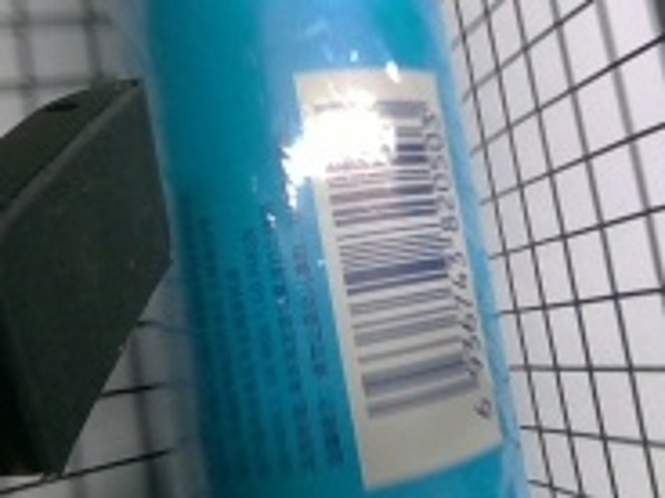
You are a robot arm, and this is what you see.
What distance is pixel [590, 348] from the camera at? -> Around 19.2 cm
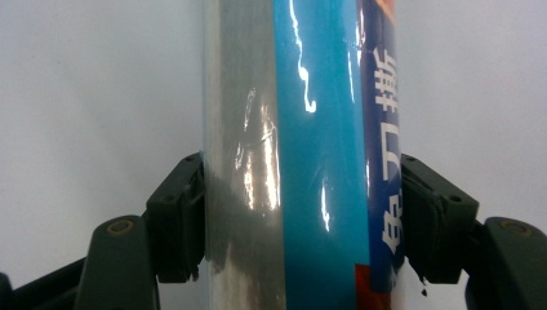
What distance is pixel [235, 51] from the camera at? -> Around 6.9 cm
